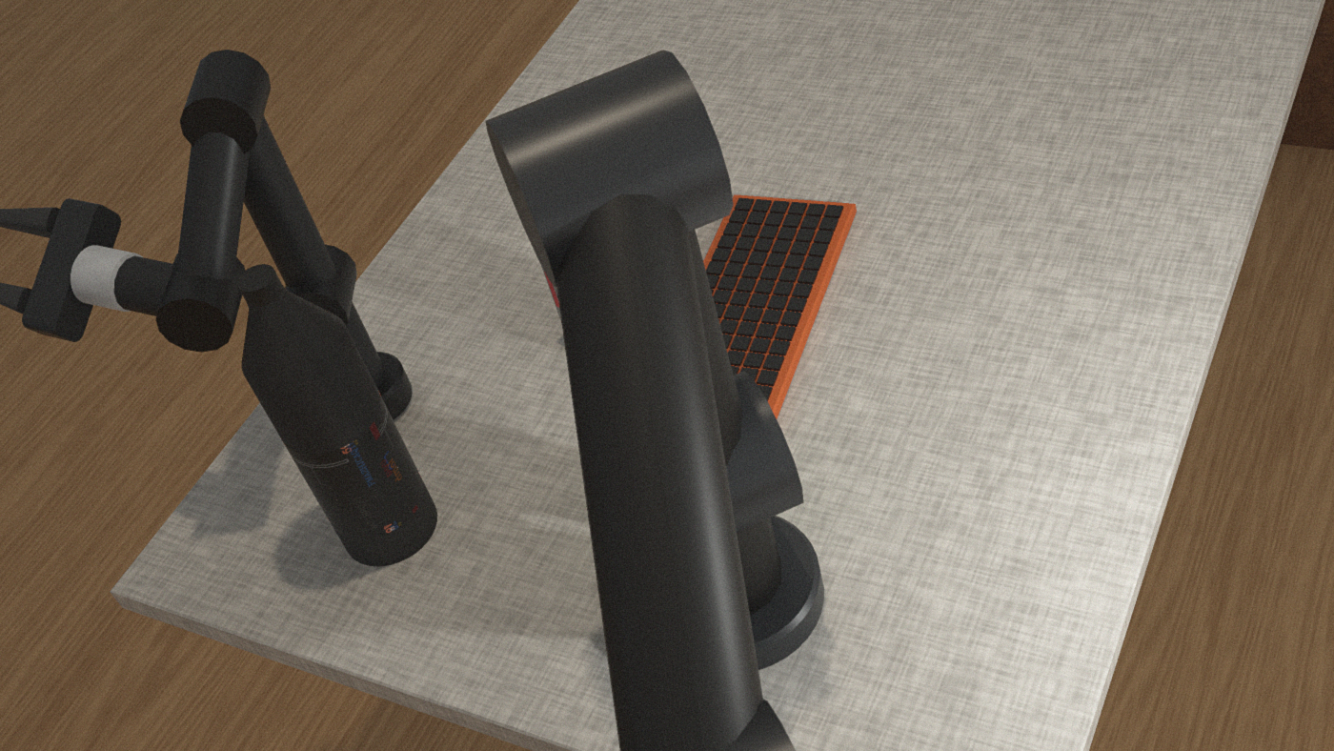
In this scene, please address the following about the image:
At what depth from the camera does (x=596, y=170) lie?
0.875 metres

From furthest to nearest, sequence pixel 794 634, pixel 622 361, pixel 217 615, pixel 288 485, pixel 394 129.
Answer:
pixel 394 129
pixel 288 485
pixel 217 615
pixel 794 634
pixel 622 361

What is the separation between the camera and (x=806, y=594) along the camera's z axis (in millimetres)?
1188

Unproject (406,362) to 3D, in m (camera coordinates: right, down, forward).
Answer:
(-0.260, -0.013, 1.516)

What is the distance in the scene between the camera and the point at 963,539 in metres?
1.236

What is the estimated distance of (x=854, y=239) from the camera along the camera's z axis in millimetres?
1507

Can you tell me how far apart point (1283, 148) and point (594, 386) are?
2.180 meters

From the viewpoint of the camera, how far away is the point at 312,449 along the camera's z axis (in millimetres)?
1227

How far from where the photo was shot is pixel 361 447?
1241mm

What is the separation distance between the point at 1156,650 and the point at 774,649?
107.4 centimetres

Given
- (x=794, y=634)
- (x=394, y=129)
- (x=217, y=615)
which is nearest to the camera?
(x=794, y=634)

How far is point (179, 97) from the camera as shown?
11.610ft

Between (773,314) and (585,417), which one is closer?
(585,417)

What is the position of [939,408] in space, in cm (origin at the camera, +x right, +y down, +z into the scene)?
(24.0, 2.9, 133.6)

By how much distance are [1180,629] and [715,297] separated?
99.1 cm

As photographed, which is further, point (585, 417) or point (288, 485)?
point (288, 485)

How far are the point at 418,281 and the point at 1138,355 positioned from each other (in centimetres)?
72.9

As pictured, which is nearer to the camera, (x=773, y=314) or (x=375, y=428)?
(x=375, y=428)

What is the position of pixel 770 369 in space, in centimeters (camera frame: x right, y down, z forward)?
(9.4, -0.6, 138.8)

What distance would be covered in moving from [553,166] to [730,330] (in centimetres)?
57.9

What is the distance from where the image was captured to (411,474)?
1.310 m

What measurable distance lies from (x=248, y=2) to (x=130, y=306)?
8.994 feet

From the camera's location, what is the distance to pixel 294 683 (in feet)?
7.597
